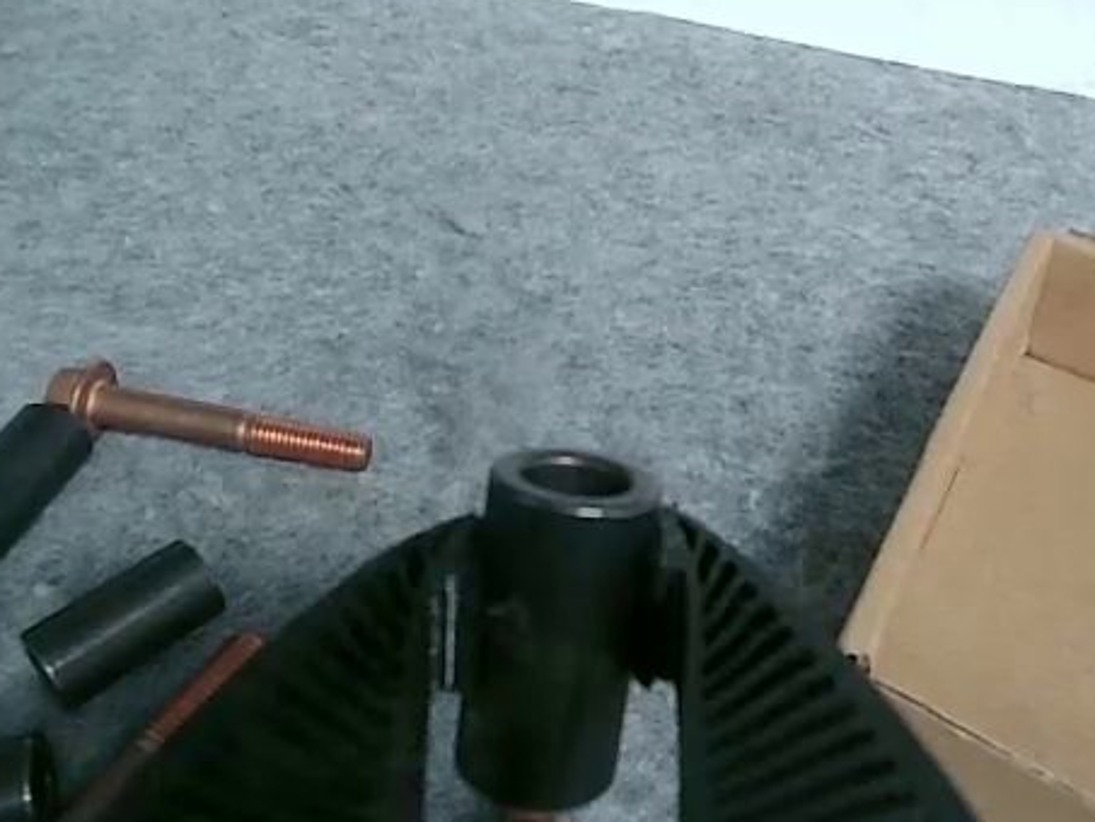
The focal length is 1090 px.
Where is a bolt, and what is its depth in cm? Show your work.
Position in the image: (88, 390)
Edge pixels: (52, 381), (361, 468)
Size in the image = √((361 − 52)² + (468 − 381)²) = 321 px
Actual size ≈ 7.4 cm
Distance = focal length × actual size ÷ size in the image = 1090 × 7.4 ÷ 321 = 25.1 cm
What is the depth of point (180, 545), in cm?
22.4
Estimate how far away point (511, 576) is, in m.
0.120
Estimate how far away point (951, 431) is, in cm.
23.0
